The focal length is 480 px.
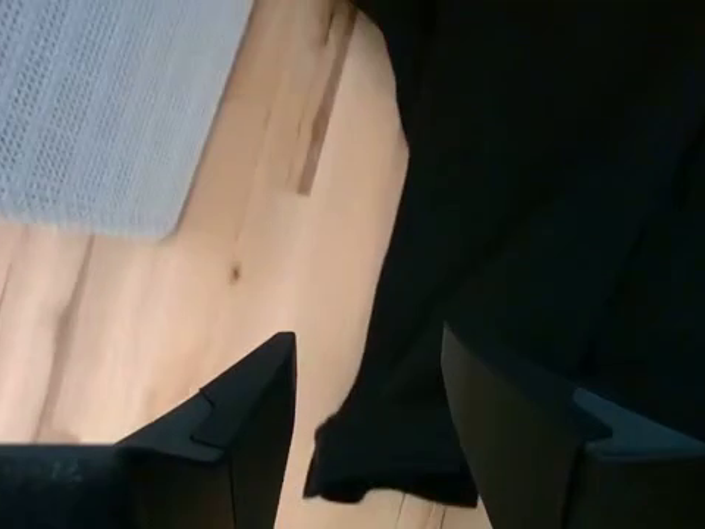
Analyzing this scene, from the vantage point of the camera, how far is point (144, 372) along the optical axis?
32.4 centimetres

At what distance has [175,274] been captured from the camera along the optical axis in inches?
12.92

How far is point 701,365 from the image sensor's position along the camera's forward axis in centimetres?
22.7

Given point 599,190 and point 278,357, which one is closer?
point 278,357

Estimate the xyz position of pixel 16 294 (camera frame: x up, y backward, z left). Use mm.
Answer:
(-25, -375, 279)

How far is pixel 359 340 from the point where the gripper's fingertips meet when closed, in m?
0.17

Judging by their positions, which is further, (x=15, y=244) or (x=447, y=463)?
(x=15, y=244)

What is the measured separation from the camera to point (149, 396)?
320mm

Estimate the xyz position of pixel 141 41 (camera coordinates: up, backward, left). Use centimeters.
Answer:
(12.5, -26.0, 11.9)

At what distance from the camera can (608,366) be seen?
0.774ft

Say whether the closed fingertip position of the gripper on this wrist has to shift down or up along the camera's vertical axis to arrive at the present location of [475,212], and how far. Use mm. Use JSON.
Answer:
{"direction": "up", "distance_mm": 49}

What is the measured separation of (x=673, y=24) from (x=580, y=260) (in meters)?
0.13

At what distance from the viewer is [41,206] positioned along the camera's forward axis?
9.36 inches

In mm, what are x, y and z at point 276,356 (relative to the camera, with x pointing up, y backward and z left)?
(-17, -87, 14)

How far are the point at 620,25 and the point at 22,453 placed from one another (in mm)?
312

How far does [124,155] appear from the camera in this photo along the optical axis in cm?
27.6

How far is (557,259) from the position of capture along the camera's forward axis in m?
0.25

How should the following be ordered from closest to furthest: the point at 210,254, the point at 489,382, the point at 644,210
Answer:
the point at 489,382 → the point at 644,210 → the point at 210,254

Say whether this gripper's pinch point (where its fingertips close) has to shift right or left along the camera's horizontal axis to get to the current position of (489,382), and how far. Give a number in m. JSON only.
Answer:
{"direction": "right", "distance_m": 0.020}

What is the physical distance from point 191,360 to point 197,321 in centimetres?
2.7

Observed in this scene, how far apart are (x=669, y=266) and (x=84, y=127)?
305 mm

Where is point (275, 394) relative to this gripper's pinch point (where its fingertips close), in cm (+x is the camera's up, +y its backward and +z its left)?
(-0.2, 2.9, 1.6)

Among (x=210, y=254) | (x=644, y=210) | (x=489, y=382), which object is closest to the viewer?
(x=489, y=382)

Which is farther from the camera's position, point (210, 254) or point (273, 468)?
point (210, 254)

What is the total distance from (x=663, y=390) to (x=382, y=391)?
0.13 meters

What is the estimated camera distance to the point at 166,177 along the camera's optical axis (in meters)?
0.31

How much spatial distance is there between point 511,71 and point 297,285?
6.89 inches
